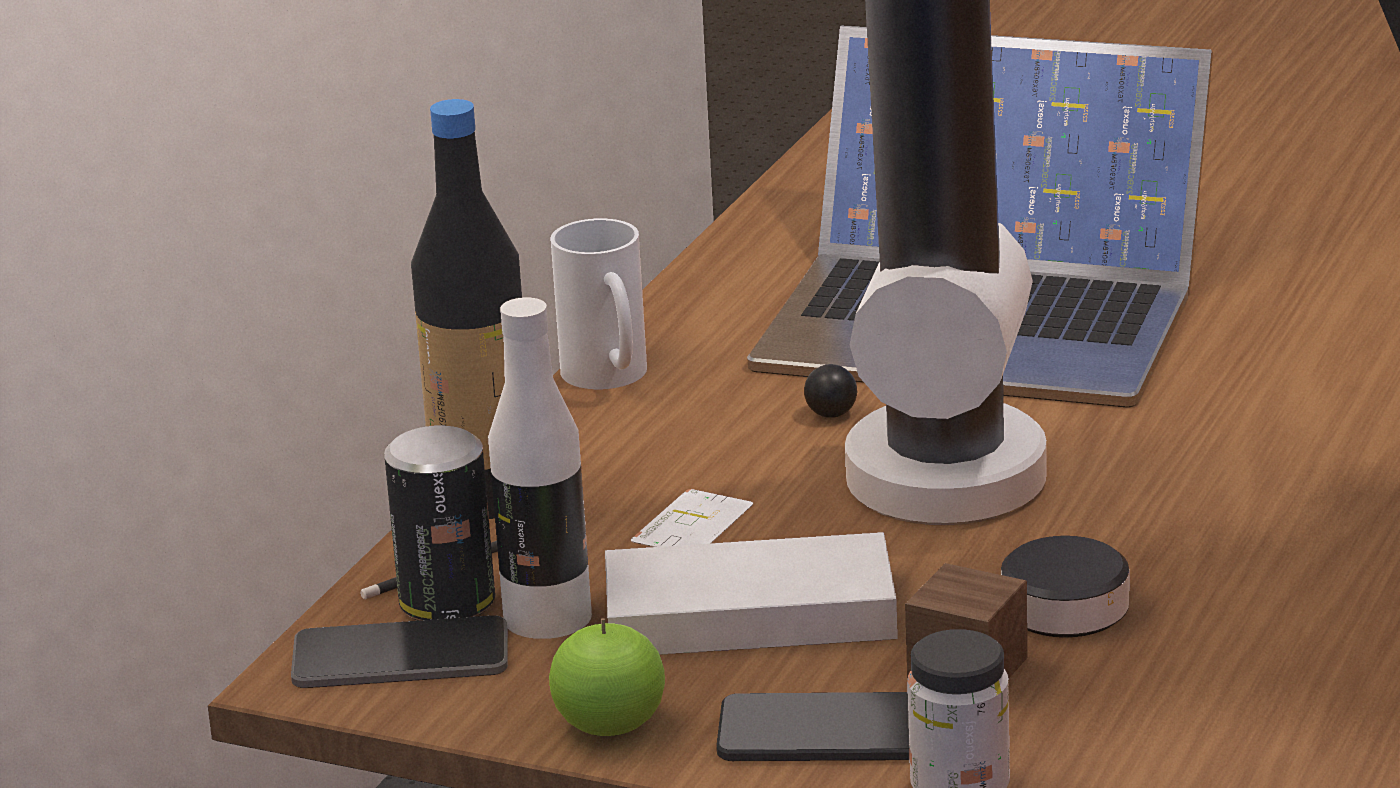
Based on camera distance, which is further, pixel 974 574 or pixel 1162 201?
pixel 1162 201

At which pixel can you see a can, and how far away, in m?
(440, 523), 2.422 m

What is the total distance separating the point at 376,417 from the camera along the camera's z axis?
331.9 cm

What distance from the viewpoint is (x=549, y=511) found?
239.6cm

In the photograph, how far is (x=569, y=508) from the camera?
2404 mm

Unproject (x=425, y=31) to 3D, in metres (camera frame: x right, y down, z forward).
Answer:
(-0.250, -0.330, 3.305)

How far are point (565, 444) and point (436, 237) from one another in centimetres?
21.6

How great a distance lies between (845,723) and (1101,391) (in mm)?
497

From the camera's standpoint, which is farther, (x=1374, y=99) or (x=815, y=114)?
(x=815, y=114)

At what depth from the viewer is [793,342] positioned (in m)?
2.807

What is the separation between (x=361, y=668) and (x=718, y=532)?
11.73 inches

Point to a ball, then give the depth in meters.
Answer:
(830, 390), 2.689 meters

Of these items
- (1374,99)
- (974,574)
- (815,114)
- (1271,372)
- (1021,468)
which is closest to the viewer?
(974,574)

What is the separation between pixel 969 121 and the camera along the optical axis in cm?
245.6

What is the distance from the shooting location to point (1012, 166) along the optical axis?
2.910 m

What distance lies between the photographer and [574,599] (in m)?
2.433

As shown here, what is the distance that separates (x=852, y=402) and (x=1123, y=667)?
0.411m

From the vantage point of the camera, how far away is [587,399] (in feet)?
9.062

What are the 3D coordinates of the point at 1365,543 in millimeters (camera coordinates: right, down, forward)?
(457, 103, 2498)
